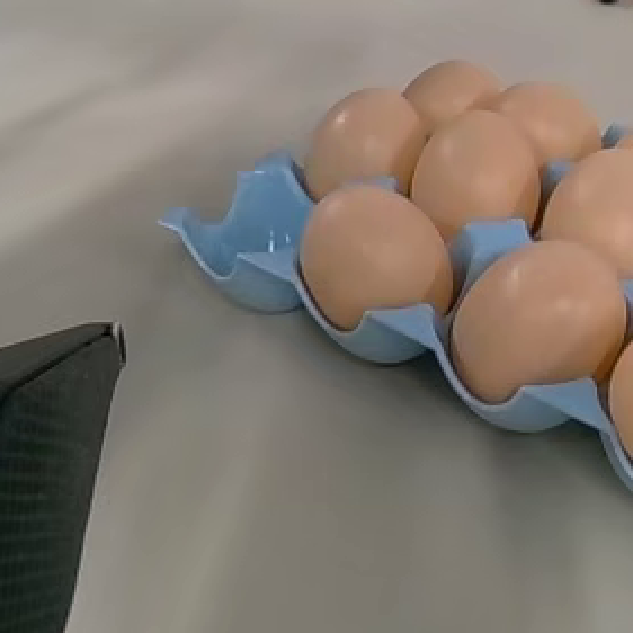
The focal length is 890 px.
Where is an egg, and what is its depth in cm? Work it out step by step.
Position in the image: (541, 318)
Endpoints: (452, 339), (622, 296)
Size in pixels = sqrt((622 - 452)^2 + (339 - 296)^2) = 175 px
True size ≈ 4.3 cm
Depth = focal length * true size / size in pixels = 890 * 4.3 / 175 = 21.9 cm
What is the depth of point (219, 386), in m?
0.255
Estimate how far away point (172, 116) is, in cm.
40.5
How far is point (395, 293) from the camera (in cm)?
23.9
